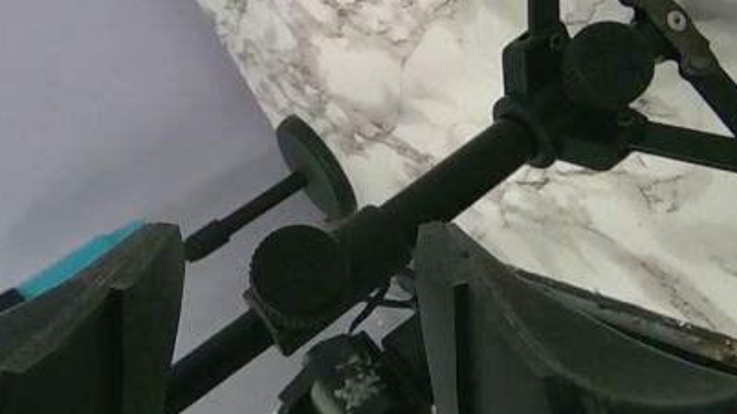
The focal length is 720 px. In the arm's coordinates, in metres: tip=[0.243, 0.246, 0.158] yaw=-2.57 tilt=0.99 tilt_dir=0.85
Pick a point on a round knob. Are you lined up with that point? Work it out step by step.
Round knob: pixel (607, 66)
Going straight down, the gripper lands at: (639, 16)
Offset right in the image: about 0.005 m, after correcting for the viewing angle (in raw pixels, the point is left of the landing spot)
Offset up in the image: about -0.008 m
Image right, in the arm's axes = (cos(yaw), sin(yaw)) = (cos(-2.57), sin(-2.57)) = (-0.841, -0.541)
Image up, in the arm's axes = (-sin(yaw), cos(yaw)) = (0.541, -0.841)
Move = offset right * image right + offset up * image up = 0.005 * (-0.841, -0.541) + (-0.008) * (0.541, -0.841) = (-0.009, 0.004) m
New position = tip + move = (0.243, 0.246) + (-0.009, 0.004) = (0.234, 0.250) m
Distance to move = sqrt((-0.009)^2 + 0.004^2) = 0.010 m
Lined up (within 0.02 m)? 0.010 < 0.02, so yes
